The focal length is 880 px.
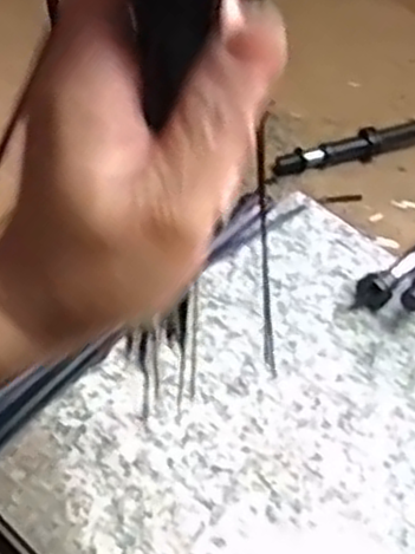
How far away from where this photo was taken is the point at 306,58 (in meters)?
0.64

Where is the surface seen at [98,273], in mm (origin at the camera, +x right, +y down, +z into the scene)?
(-29, -1, 235)

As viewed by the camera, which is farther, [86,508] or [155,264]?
[86,508]

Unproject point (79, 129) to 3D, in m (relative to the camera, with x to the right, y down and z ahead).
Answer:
(-0.032, -0.037, 0.219)

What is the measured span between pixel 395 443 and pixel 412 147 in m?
0.23

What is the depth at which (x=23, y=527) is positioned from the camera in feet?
1.29

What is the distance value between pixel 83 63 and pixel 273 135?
38.2 centimetres

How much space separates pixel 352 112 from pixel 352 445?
0.860ft

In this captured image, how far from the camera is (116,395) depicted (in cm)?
43.7

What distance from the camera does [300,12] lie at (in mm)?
669

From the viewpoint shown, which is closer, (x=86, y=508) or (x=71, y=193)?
(x=71, y=193)

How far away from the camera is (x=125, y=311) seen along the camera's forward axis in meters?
0.24

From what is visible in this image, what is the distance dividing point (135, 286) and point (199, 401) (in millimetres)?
211

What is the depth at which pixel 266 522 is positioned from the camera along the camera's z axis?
0.41 meters

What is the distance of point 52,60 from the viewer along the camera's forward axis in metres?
0.22

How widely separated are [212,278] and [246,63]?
280 mm

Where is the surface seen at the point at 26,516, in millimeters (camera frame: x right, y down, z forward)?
(-82, 108, 396)

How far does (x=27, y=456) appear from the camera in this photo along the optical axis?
1.352ft

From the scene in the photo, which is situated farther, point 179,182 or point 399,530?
point 399,530

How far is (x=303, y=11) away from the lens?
670 millimetres

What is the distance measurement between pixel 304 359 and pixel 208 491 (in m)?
0.09
